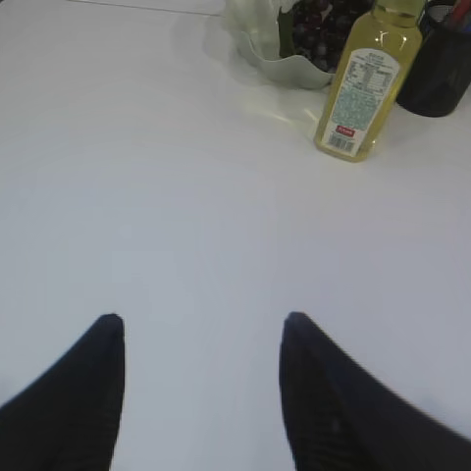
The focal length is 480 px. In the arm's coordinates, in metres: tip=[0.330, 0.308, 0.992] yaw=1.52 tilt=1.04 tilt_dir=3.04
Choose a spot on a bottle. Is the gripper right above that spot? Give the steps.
Bottle: at (383, 44)
Going straight down, the gripper lands: below the picture
Gap right in the picture ≈ 0.165 m
Gap up in the picture ≈ 0.327 m
Picture right, in the arm's axes = (cos(yaw), sin(yaw)) = (cos(1.52), sin(1.52)) = (0.051, 0.999)
Picture up, in the arm's axes = (-sin(yaw), cos(yaw)) = (-0.999, 0.051)
Move = gap right · picture right + gap up · picture up = 0.165 · (0.051, 0.999) + 0.327 · (-0.999, 0.051) = (-0.318, 0.182) m
New position = tip + move = (0.330, 0.308) + (-0.318, 0.182) = (0.012, 0.490) m
Distance to move = √((-0.318)² + 0.182²) = 0.366 m
Lined up (within 0.02 m)? 0.366 ≥ 0.02, so no
